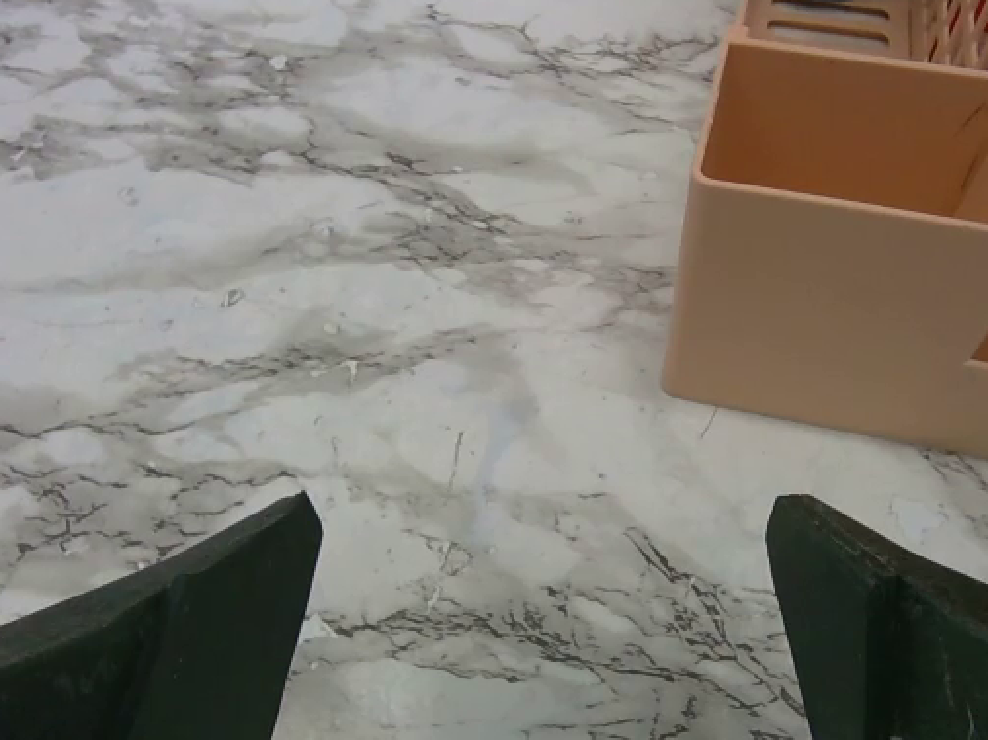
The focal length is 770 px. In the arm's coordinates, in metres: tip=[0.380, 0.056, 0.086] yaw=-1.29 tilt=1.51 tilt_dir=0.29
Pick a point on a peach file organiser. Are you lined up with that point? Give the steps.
Peach file organiser: at (885, 237)
Where the gripper would land if it went straight down: (548, 643)
Gap right in the picture ~ 0.081 m
Gap up in the picture ~ 0.067 m
Picture right, in the arm's axes = (cos(yaw), sin(yaw)) = (cos(-1.29), sin(-1.29)) = (0.277, -0.961)
Picture up, in the arm's axes = (-sin(yaw), cos(yaw)) = (0.961, 0.277)
Move = gap right * picture right + gap up * picture up = 0.081 * (0.277, -0.961) + 0.067 * (0.961, 0.277) = (0.087, -0.059) m
New position = tip + move = (0.380, 0.056) + (0.087, -0.059) = (0.467, -0.003) m
Length of the move = sqrt(0.087**2 + (-0.059)**2) = 0.105 m
Lined up (within 0.02 m)? 0.105 >= 0.02, so no
